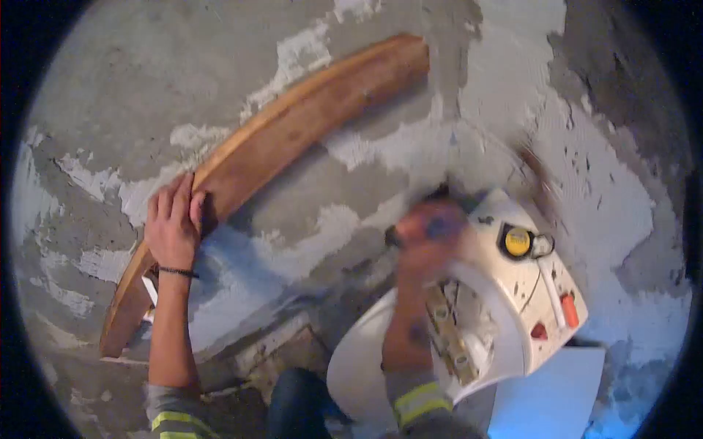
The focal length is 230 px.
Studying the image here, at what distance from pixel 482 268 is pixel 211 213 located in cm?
52.5

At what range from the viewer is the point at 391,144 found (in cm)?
50.7

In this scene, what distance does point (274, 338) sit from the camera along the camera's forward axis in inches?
40.41

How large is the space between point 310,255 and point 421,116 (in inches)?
20.23

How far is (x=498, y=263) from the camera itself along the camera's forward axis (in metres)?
0.413

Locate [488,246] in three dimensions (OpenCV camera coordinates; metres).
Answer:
(0.286, 0.042, 0.431)

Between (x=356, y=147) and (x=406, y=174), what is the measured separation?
0.249 meters

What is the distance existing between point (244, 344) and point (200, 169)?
1.056m

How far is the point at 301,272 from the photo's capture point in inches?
28.84

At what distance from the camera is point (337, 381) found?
1.824 feet

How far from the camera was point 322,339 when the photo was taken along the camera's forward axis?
1.019m

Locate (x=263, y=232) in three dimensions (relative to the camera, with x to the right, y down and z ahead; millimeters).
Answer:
(-210, 13, 479)

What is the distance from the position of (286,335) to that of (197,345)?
0.476 m

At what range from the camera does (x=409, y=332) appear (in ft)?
1.217

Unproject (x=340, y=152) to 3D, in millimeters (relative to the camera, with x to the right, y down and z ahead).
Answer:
(-32, -147, 433)

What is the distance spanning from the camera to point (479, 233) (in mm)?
449

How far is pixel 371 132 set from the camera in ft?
1.436
